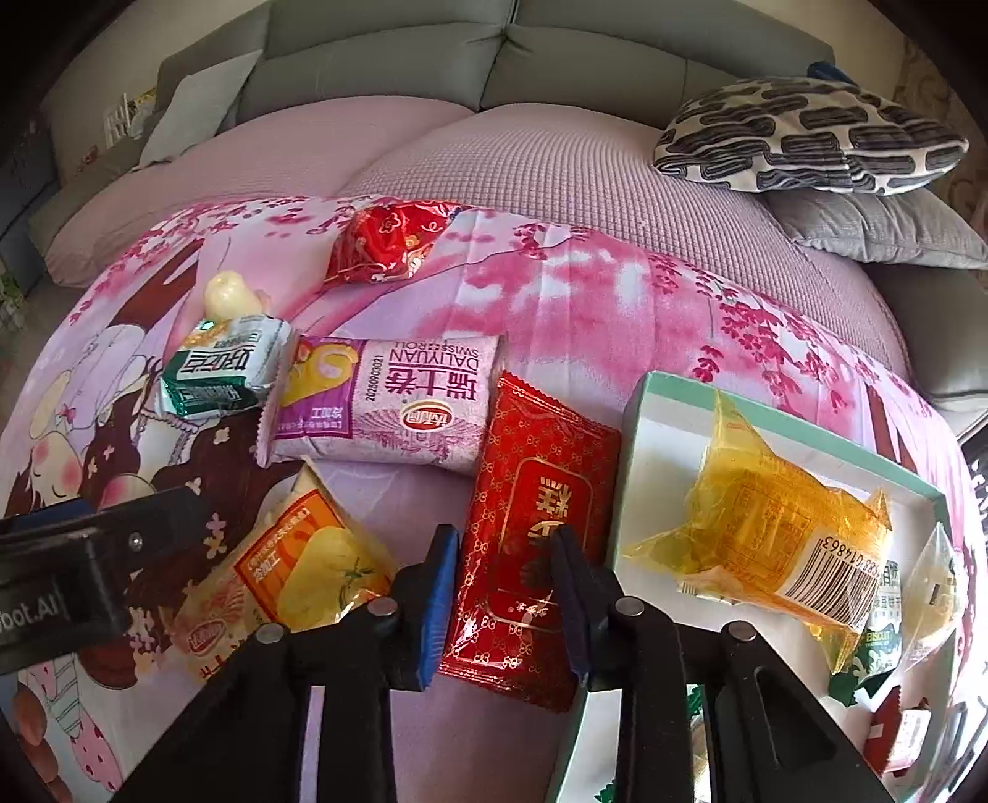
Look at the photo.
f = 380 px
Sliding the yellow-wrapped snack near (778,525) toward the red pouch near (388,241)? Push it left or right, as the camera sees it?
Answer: Left
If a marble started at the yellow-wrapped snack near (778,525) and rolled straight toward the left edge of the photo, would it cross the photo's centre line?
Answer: Yes
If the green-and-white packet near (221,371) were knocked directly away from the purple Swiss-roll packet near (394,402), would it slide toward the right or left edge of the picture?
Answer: Left
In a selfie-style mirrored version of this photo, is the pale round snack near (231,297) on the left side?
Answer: No
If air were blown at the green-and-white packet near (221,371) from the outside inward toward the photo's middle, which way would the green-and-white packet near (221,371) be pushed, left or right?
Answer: Right
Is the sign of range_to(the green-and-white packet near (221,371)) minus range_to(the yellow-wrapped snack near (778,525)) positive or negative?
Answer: Positive
